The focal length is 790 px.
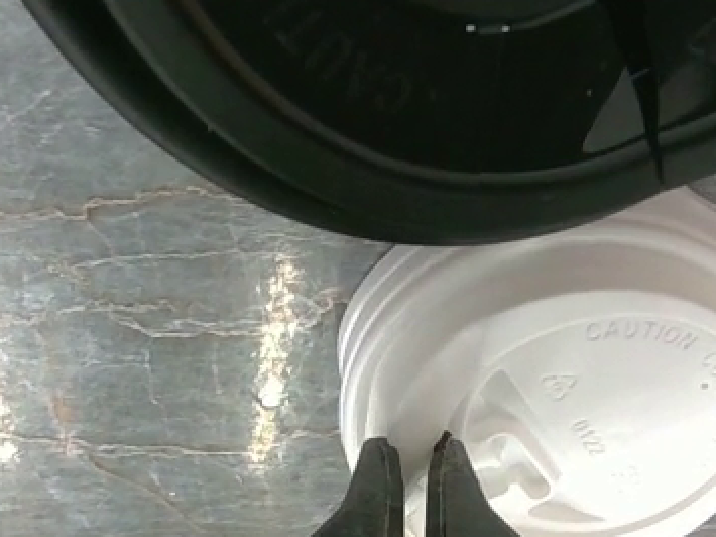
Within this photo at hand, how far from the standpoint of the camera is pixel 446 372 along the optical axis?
129 mm

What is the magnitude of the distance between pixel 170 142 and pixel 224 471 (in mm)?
129

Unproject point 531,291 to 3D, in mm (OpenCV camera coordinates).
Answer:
(28, 4, 124)

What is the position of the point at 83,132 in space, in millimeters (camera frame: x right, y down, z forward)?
(-42, -21, 129)

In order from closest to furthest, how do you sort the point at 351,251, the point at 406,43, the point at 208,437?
1. the point at 406,43
2. the point at 351,251
3. the point at 208,437

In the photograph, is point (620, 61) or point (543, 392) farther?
point (543, 392)

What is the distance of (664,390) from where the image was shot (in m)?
0.14

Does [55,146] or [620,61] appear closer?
[620,61]

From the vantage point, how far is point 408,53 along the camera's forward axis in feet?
0.21

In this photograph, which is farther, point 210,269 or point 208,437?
point 208,437

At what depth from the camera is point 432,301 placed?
5.15 inches

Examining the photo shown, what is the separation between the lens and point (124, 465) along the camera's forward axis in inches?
7.27

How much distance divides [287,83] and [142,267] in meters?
0.09

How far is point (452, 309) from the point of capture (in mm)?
128

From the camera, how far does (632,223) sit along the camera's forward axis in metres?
0.13

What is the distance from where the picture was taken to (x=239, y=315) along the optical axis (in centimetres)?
15.7

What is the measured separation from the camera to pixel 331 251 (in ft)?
0.49

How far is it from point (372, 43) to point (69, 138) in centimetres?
7.9

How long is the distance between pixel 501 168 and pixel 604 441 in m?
0.09

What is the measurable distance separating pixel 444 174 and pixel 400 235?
1.3 cm

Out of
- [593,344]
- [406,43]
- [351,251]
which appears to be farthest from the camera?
[351,251]

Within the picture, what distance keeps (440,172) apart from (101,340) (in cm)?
10.7

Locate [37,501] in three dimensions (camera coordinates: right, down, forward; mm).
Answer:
(-76, 56, 191)
